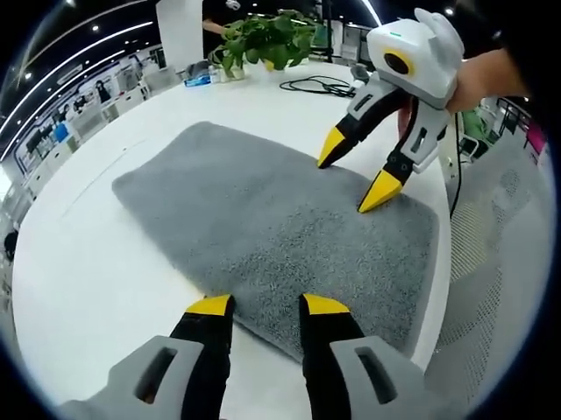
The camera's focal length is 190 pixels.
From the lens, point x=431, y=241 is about 126 millimeters away.
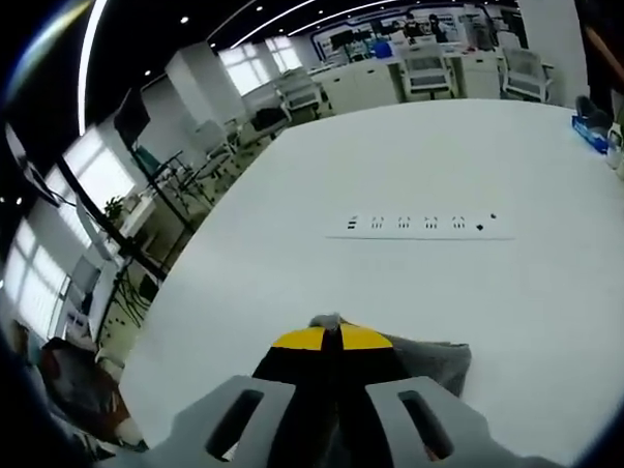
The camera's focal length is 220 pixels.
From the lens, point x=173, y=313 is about 405 millimeters away.
